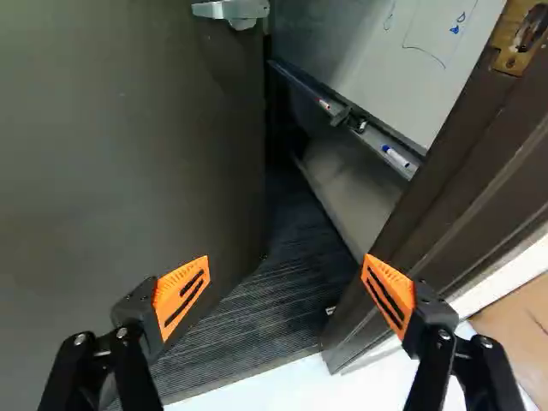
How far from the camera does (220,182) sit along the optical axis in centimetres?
61.5

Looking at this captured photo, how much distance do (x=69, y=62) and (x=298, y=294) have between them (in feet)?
3.445

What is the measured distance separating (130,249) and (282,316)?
2.348 ft

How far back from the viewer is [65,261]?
390mm

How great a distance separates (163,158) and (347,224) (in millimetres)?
1050

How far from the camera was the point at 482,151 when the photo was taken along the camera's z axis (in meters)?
0.199

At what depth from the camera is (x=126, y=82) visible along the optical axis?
0.334 metres

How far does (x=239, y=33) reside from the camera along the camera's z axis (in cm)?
44.5

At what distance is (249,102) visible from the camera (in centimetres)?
55.8

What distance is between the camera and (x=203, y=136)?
0.496 metres

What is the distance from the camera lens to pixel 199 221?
623mm

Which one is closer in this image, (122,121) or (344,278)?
(122,121)

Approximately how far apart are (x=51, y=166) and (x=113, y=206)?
4.72 inches

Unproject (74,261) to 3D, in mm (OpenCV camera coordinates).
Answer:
(-414, 96, 403)

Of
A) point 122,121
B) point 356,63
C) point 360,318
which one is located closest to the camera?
point 122,121

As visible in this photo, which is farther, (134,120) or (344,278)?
(344,278)

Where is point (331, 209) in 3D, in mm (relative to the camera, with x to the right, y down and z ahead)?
(342, -31, 1368)

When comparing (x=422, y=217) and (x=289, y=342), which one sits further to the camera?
(x=289, y=342)

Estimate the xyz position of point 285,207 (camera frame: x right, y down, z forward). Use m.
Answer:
(0.034, -0.045, 1.450)

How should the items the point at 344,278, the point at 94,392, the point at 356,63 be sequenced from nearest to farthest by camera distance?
1. the point at 94,392
2. the point at 356,63
3. the point at 344,278

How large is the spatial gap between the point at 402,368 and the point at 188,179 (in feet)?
3.401

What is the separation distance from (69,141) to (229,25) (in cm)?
37.5

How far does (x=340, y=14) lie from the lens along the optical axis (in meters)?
0.828
